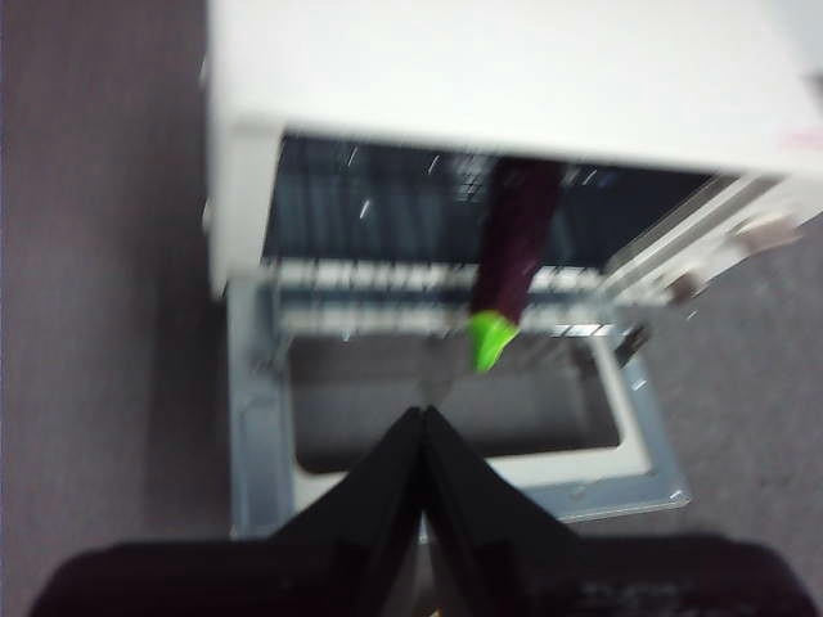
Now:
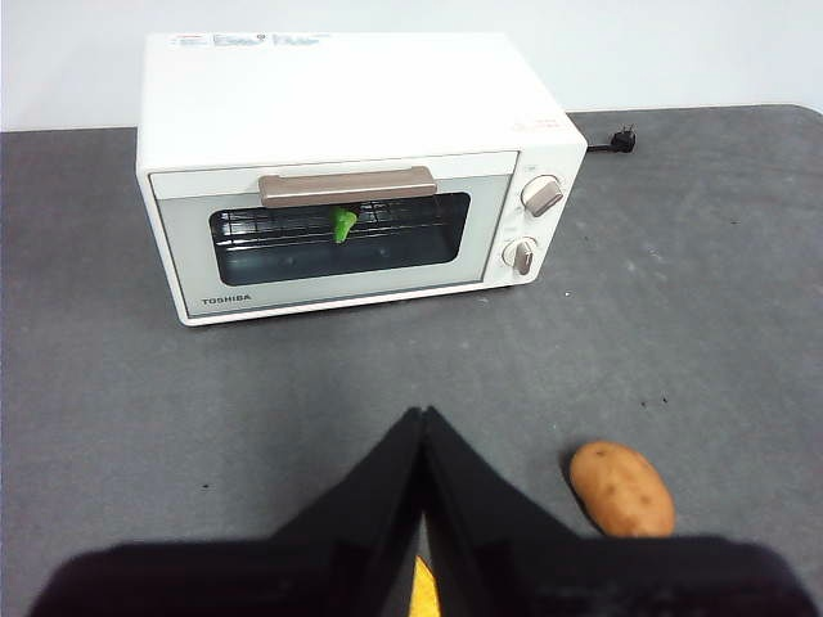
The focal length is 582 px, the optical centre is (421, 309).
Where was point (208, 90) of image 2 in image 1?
out of view
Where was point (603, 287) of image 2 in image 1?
[729, 313]
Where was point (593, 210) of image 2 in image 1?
hidden
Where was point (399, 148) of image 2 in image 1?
[636, 142]
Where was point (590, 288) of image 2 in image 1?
[715, 313]
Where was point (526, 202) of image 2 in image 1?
[742, 233]
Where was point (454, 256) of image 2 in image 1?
[597, 265]
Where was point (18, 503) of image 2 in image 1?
out of view
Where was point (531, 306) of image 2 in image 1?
[649, 329]
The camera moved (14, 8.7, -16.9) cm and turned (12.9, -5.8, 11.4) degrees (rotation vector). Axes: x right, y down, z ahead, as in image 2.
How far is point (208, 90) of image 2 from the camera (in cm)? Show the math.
Same point in image 1: out of view, so can't triangulate
Estimated depth ≈ 48.0 cm
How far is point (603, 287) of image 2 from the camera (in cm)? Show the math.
Same point in image 1: (729, 313)
Lens distortion: small
Without the rotation = (729, 313) rotated by (-12.9, 5.8, -11.4) degrees = (822, 377)
Disparity in x = 822 - 603 = 219 px
Pixels from centre = 822 - 421 = 401 px
Depth = (focal length * move right - pixels from centre * move ahead) / disparity = (582 * 14 - 401 * (-16.9)) / 219 = (8148 - (-6776.9)) / 219 = 14924.9 / 219 = 68.2 cm
